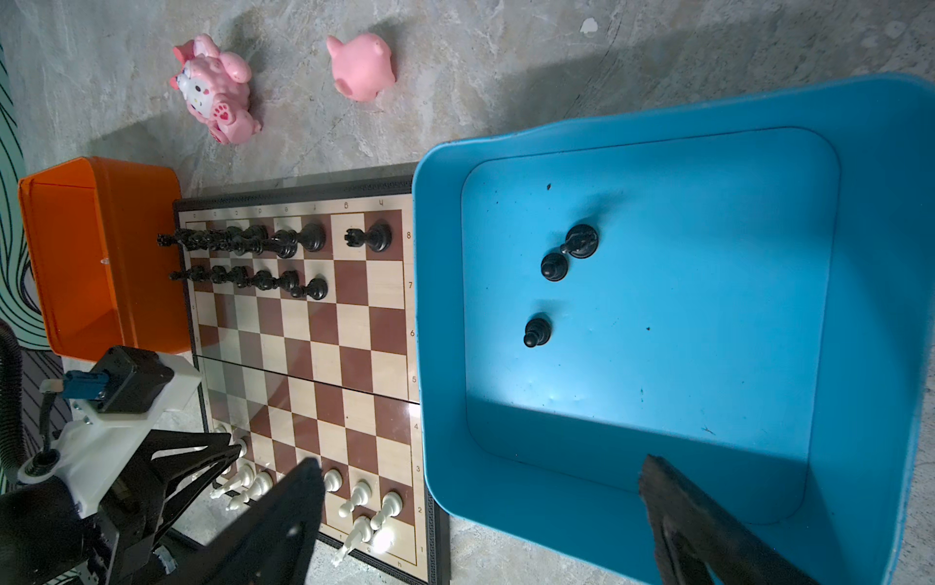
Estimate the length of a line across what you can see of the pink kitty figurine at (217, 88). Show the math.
Real span ≈ 5.7 cm
Endpoints: (188, 109), (249, 67)
Span in pixels = sqrt((249 - 188)^2 + (109 - 67)^2) = 74 px
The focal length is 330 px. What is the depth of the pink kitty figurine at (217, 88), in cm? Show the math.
Depth = focal length * real span / span in pixels = 330 * 5.7 / 74 = 25.4 cm
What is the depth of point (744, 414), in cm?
16.6
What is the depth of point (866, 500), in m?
0.119
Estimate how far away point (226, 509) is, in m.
0.378
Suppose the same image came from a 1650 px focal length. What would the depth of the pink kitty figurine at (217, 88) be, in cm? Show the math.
Depth = focal length * real span / span in pixels = 1650 * 5.7 / 74 = 127.1 cm
